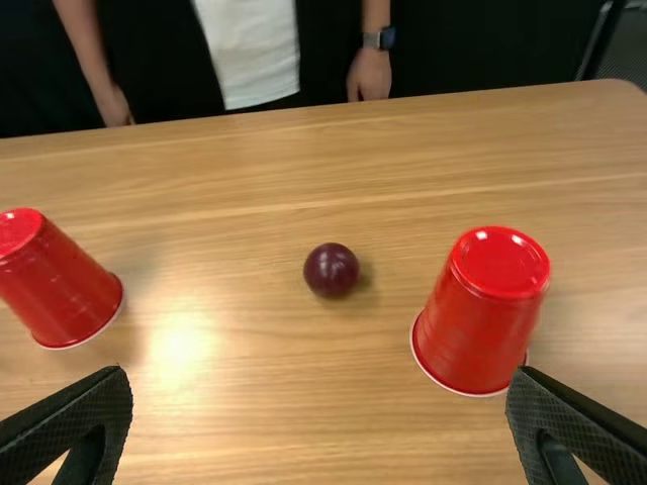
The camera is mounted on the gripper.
Pixel 592,250 to pixel 638,273, how far? Give it in centimetres. A rough figure will do. Reply in plain English. Answer: The distance is about 4cm.
Pixel 348,444 is how far from the camera? Give it in centimetres. A rough figure will do. Reply in plain English. Answer: It's about 29cm away.
Is it pixel 58,357 or pixel 179,251 that's closer to the camera? Reply in plain English. Answer: The closer one is pixel 58,357.
